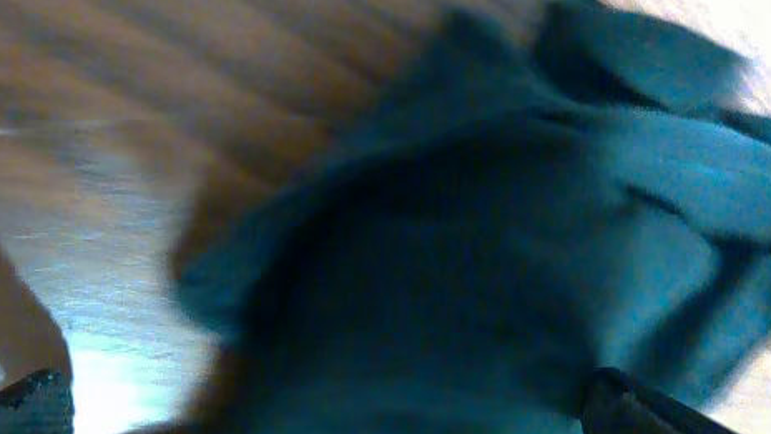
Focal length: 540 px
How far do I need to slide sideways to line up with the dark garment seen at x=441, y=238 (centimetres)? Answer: right: 2.7 cm
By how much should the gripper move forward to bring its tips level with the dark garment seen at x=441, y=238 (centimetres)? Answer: about 3.0 cm
